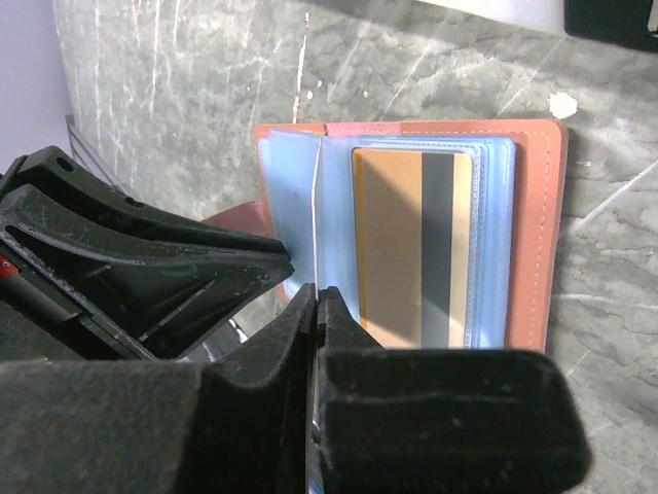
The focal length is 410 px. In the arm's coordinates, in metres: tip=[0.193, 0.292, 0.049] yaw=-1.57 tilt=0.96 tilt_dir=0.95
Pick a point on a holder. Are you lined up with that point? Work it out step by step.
Holder: at (535, 237)
Going straight down, the gripper lands at: (383, 267)
Gap right in the image ≈ 0.056 m
Gap up in the image ≈ 0.029 m
Image right, in the arm's axes = (cos(yaw), sin(yaw)) = (cos(-1.57), sin(-1.57)) = (0.001, -1.000)
Image up, in the arm's axes = (-sin(yaw), cos(yaw)) = (1.000, 0.001)
Move = gap right × image right + gap up × image up = 0.056 × (0.001, -1.000) + 0.029 × (1.000, 0.001) = (0.029, -0.056) m
Goal = tip + move = (0.193, 0.292) + (0.029, -0.056) = (0.222, 0.236) m
Distance to move = √(0.029² + (-0.056)²) = 0.063 m
Lined up (within 0.02 m)? 0.063 ≥ 0.02, so no
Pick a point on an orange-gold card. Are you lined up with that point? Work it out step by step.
Orange-gold card: at (411, 247)
Going straight down, the gripper lands at: (383, 267)
Gap right in the image ≈ 0.013 m
Gap up in the image ≈ 0.013 m
Image right, in the arm's axes = (cos(yaw), sin(yaw)) = (cos(-1.57), sin(-1.57)) = (0.001, -1.000)
Image up, in the arm's axes = (-sin(yaw), cos(yaw)) = (1.000, 0.001)
Move = gap right × image right + gap up × image up = 0.013 × (0.001, -1.000) + 0.013 × (1.000, 0.001) = (0.013, -0.013) m
Goal = tip + move = (0.193, 0.292) + (0.013, -0.013) = (0.206, 0.279) m
Distance to move = √(0.013² + (-0.013)²) = 0.018 m
Lined up (within 0.02 m)? 0.018 < 0.02, so yes
